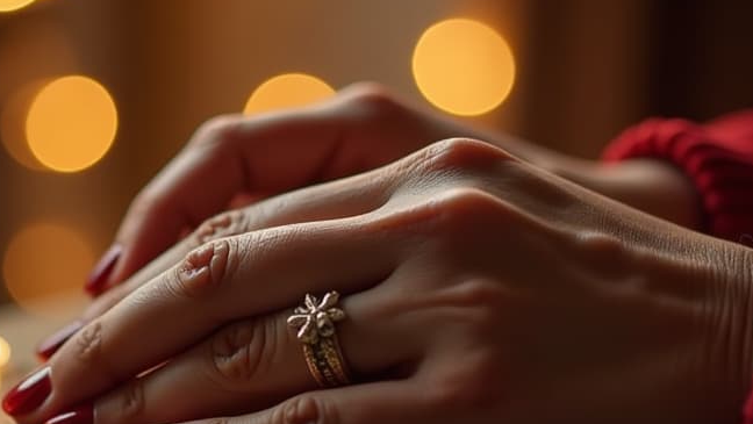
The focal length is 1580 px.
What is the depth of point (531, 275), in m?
0.325
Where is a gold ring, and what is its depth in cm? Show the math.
Position in the image: (321, 338)
Edges: (310, 294), (330, 387)
Size in pixels = sqrt((330 - 310)**2 + (387 - 294)**2) = 95 px
Real size ~ 2.0 cm
Distance = focal length * real size / size in pixels = 1580 * 2.0 / 95 = 33.3 cm
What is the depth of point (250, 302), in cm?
34.4
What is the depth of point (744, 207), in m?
0.436
